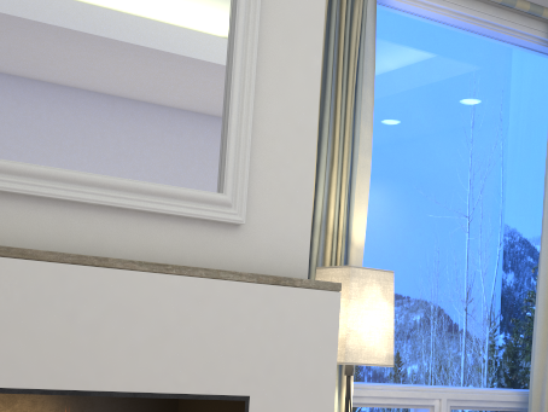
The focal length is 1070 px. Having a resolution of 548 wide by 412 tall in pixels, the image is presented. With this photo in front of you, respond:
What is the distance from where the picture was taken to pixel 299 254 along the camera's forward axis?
3.32 metres

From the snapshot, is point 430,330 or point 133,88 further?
point 430,330

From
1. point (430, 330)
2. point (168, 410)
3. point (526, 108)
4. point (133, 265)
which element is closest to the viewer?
point (133, 265)

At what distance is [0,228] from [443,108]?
2003 mm

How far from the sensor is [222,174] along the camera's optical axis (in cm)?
319

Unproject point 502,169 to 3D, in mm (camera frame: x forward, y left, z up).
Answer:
(4388, -949, 153)

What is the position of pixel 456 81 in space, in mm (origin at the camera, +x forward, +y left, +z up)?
(4303, -739, 504)

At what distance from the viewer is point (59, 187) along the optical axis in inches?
116

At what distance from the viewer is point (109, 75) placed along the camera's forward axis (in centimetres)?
305

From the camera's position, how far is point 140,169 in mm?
3074

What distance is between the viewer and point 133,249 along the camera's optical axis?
305 cm

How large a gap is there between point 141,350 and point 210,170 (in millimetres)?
580

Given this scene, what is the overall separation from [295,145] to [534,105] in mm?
1581

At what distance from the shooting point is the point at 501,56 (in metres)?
4.44

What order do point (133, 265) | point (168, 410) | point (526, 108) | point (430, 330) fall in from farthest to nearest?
point (526, 108), point (430, 330), point (168, 410), point (133, 265)

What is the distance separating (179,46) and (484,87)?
1657mm

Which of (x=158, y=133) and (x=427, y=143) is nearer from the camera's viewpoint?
(x=158, y=133)

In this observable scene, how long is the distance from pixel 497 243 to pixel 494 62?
2.48 ft

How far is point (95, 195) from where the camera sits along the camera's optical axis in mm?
2985

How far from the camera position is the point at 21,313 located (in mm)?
2779

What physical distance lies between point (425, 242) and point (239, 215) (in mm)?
1183

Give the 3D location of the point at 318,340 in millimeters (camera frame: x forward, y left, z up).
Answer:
(3206, -132, -403)

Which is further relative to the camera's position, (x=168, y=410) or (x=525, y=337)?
(x=525, y=337)
